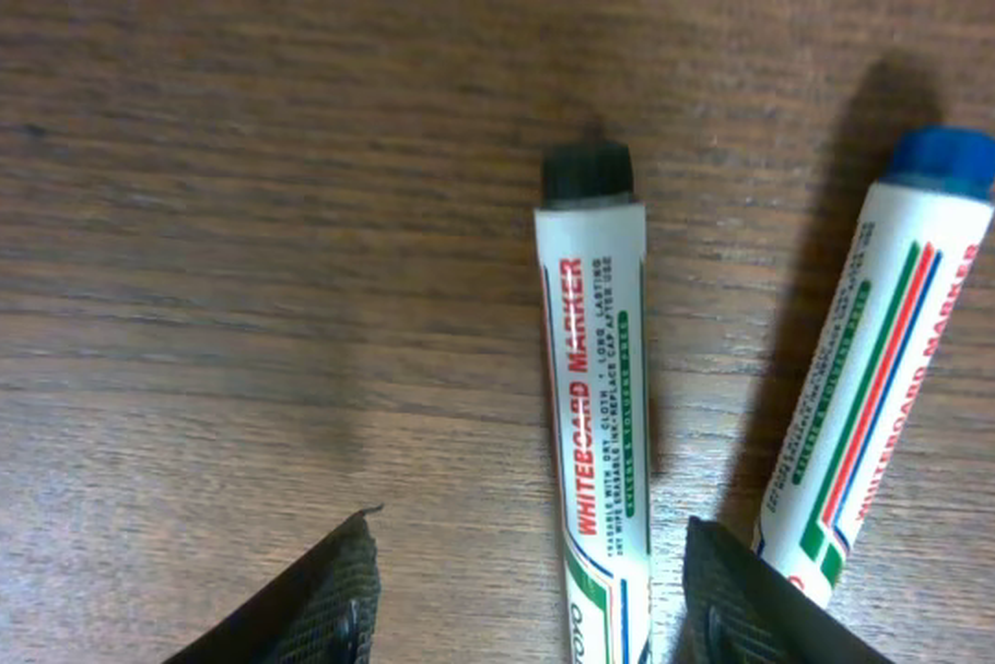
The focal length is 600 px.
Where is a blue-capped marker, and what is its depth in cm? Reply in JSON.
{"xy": [881, 371], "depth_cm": 8.6}
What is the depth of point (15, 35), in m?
0.092
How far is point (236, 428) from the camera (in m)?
0.109
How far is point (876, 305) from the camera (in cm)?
8.5
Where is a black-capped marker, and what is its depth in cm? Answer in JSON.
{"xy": [590, 371], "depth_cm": 8.8}
